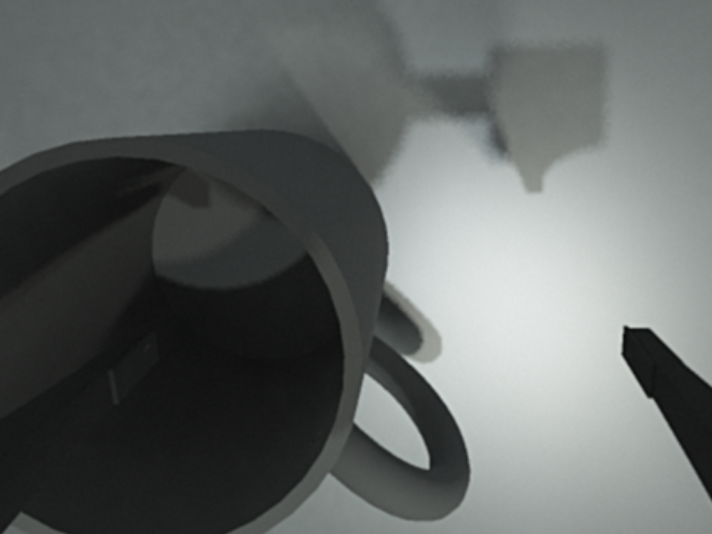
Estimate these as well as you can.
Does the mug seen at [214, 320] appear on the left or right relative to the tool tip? left
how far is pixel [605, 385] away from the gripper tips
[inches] 4.1 inches
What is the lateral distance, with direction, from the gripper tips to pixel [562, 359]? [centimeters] right 5.0 centimeters
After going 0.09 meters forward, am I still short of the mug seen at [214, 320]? no
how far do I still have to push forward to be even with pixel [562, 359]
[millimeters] 66 millimeters
